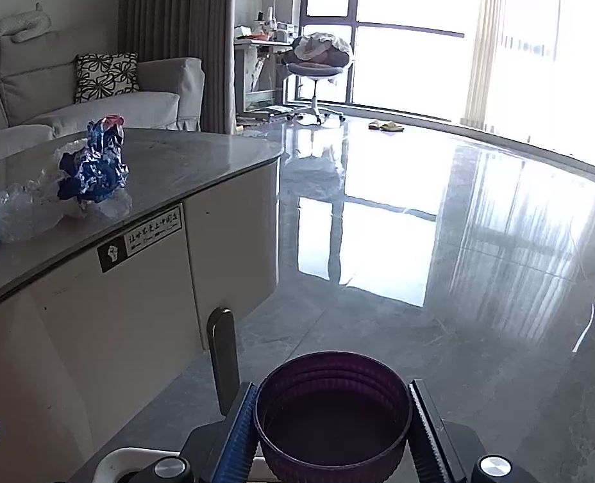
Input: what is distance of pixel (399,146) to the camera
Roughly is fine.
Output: 2.6 m
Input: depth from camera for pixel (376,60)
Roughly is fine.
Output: 3.6 m
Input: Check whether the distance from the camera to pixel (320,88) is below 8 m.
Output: yep
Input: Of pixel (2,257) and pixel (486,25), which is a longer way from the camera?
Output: pixel (486,25)
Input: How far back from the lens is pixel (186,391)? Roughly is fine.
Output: 0.7 m
